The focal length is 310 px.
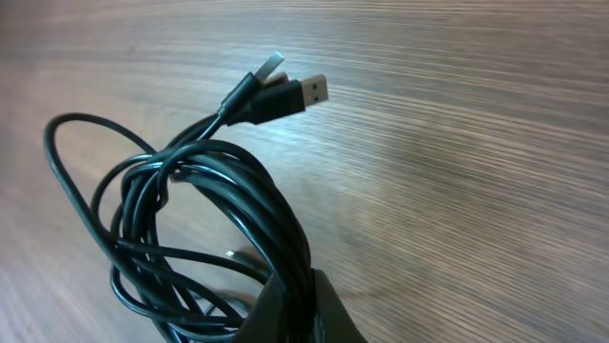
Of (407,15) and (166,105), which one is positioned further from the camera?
(166,105)

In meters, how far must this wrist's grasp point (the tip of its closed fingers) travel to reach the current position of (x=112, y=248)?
0.08

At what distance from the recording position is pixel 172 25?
318mm

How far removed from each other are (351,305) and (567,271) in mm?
113

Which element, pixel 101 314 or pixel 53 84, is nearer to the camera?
pixel 101 314

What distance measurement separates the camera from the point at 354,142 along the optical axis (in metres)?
0.21

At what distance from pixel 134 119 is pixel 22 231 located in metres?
0.28

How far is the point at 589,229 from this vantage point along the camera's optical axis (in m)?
0.14

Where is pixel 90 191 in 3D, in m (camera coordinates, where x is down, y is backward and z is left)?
(0.024, -0.357, 0.245)

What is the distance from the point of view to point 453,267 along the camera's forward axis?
6.67 inches

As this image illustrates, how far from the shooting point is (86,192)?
36.1cm

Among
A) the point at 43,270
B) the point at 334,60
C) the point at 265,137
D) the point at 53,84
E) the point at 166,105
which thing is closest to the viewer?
the point at 334,60

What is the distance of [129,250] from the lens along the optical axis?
0.402 feet

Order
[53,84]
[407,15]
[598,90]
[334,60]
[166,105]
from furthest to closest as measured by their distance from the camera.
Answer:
[53,84] → [166,105] → [334,60] → [407,15] → [598,90]

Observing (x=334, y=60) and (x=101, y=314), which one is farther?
(x=101, y=314)

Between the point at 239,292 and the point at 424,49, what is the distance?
21.5cm

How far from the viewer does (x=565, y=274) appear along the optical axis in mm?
146

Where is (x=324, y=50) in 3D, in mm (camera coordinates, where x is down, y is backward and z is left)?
(-88, -226, -17)

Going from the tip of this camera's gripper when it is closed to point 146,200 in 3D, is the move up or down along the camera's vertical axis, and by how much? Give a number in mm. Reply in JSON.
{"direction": "up", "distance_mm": 23}

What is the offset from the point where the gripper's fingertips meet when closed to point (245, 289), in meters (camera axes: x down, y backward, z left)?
(0.055, -0.140, 0.042)

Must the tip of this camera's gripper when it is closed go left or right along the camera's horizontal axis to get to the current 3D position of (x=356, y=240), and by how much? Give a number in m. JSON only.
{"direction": "right", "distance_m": 0.035}

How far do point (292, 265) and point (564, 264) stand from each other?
0.14 metres

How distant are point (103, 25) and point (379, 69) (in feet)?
1.23

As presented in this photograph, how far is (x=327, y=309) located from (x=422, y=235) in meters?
0.13

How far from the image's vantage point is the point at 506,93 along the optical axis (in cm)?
16.7

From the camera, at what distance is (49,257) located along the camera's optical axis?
38.5 cm

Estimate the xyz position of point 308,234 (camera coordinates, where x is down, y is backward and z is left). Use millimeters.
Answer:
(44, -214, -5)
